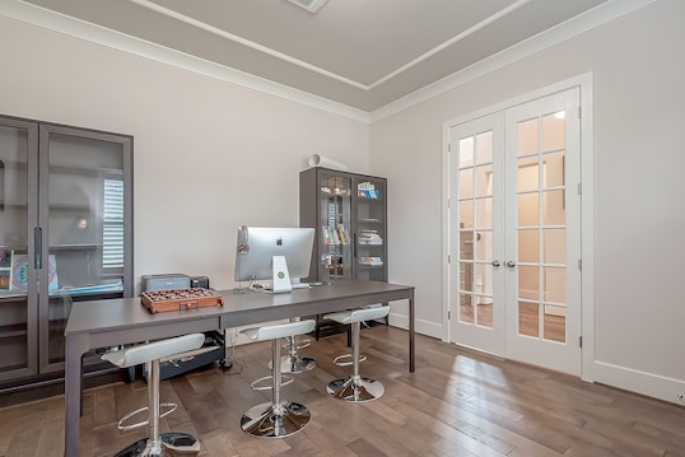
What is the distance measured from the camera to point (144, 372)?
2622 millimetres

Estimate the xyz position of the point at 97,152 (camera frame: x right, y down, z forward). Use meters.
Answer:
(-2.02, -0.62, 2.69)

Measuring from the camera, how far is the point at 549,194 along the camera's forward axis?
9.84ft

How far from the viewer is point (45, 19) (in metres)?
2.61

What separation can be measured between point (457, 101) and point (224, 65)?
249 centimetres

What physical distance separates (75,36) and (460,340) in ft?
14.8

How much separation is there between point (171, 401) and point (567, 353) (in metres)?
3.13

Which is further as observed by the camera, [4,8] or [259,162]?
[259,162]

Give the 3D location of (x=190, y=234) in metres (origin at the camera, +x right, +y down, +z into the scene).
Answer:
(-1.52, 0.07, 3.26)

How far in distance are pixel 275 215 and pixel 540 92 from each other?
9.38ft

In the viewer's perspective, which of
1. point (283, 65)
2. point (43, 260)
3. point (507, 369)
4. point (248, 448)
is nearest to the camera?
point (248, 448)

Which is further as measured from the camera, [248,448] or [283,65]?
[283,65]

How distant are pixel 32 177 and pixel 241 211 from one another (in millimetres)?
1718

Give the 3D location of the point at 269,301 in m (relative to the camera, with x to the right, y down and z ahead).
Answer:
(-0.47, 0.47, 2.11)

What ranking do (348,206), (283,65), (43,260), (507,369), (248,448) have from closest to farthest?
(248,448) < (43,260) < (507,369) < (283,65) < (348,206)

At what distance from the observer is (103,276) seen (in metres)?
2.65

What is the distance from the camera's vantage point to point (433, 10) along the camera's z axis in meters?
2.72

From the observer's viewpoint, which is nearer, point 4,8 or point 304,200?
point 4,8

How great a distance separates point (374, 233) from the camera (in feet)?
14.7

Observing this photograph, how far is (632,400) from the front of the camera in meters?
2.39

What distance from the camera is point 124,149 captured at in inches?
106

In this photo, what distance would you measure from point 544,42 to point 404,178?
187cm

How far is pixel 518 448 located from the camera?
5.95ft
